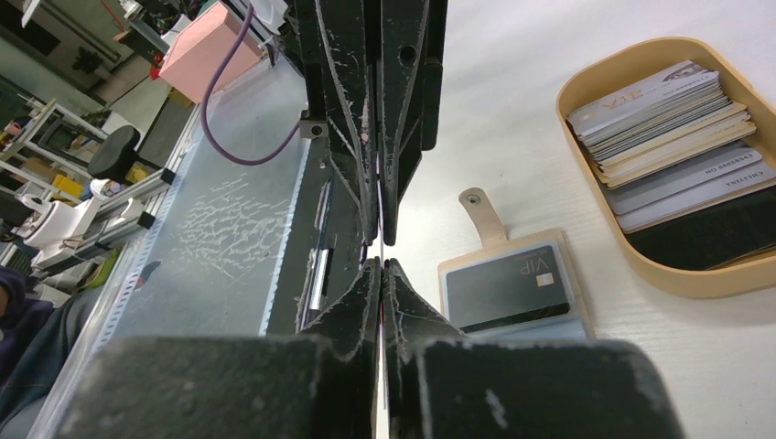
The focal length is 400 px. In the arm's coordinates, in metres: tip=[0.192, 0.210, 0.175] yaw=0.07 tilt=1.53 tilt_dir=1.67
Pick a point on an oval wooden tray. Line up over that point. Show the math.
Oval wooden tray: pixel (653, 55)
Going straight down, the gripper lands at: (511, 373)
Gap right in the picture ≈ 0.156 m
Gap up in the picture ≈ 0.199 m
Picture right, in the arm's axes = (cos(yaw), sin(yaw)) = (cos(0.07), sin(0.07)) = (0.998, 0.070)
Picture up, in the arm's axes = (-sin(yaw), cos(yaw)) = (-0.070, 0.998)
Move = gap right · picture right + gap up · picture up = 0.156 · (0.998, 0.070) + 0.199 · (-0.070, 0.998) = (0.142, 0.210) m
New position = tip + move = (0.192, 0.210) + (0.142, 0.210) = (0.334, 0.420) m
Distance to move = √(0.142² + 0.210²) = 0.254 m
Lined up already (within 0.02 m)? 0.254 ≥ 0.02, so no
